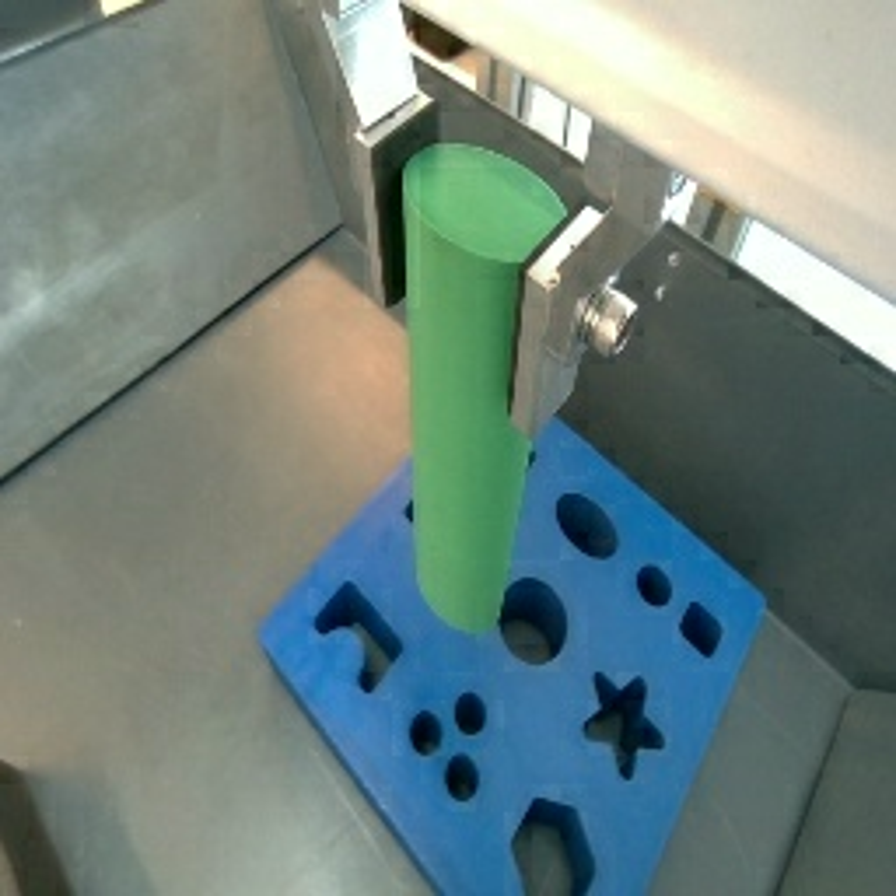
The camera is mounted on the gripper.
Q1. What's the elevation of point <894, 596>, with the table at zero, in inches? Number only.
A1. 2.3

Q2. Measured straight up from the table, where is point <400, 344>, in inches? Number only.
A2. 0.0

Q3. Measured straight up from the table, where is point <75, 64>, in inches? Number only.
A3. 5.6

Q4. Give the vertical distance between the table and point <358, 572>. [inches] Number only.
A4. 2.0

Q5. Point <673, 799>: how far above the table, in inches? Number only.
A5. 2.0

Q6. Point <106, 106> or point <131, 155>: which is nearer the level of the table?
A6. point <131, 155>

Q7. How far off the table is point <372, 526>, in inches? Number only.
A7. 2.0

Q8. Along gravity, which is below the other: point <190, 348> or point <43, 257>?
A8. point <190, 348>

